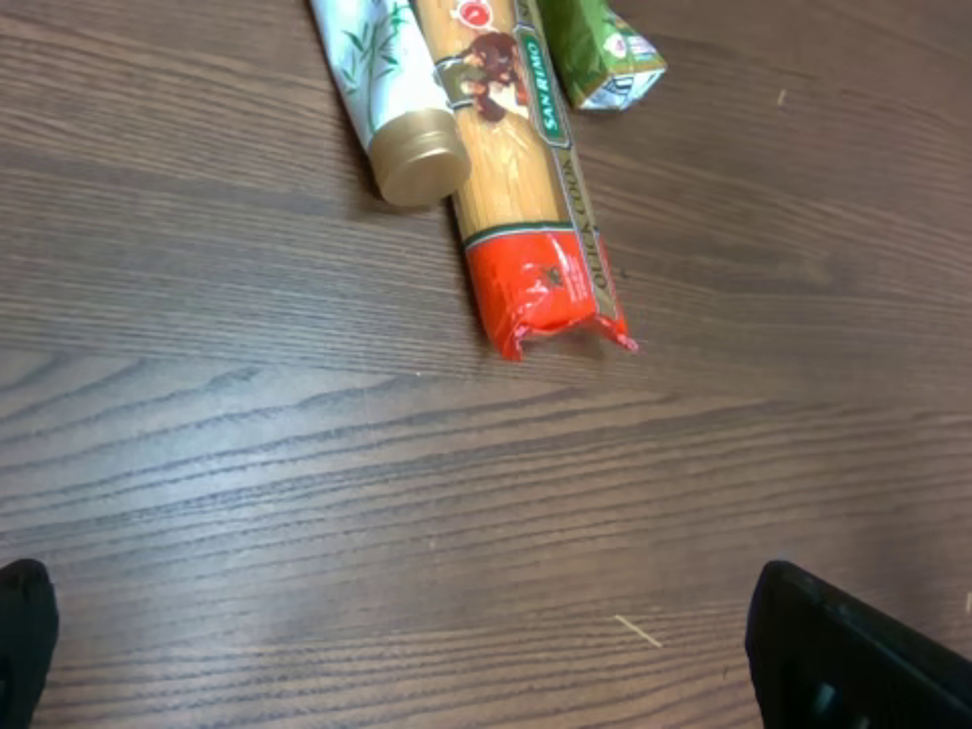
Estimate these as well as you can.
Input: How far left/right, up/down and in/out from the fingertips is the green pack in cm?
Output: 13.0 centimetres to the right, 6.3 centimetres up, 35.7 centimetres forward
